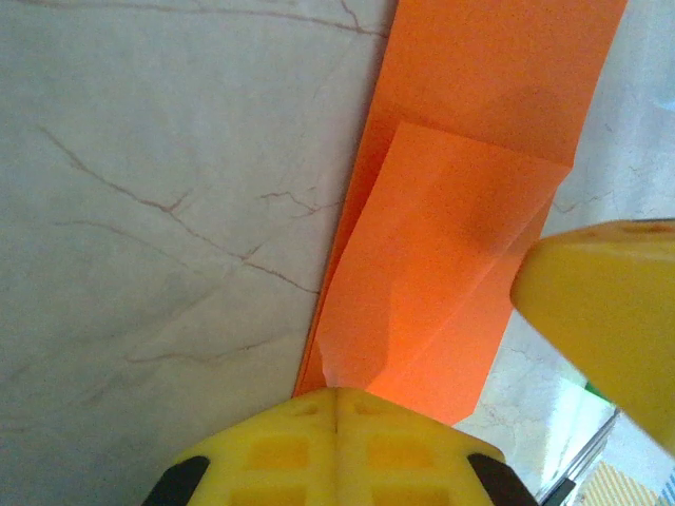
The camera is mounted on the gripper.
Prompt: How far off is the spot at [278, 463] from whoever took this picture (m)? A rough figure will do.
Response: 0.07 m

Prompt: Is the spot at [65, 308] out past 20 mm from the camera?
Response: Yes

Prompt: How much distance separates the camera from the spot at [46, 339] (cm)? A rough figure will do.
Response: 5 cm

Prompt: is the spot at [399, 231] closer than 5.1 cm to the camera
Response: No

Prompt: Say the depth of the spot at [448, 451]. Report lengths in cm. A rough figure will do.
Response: 6 cm

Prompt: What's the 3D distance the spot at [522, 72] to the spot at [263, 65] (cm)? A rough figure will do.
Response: 7 cm

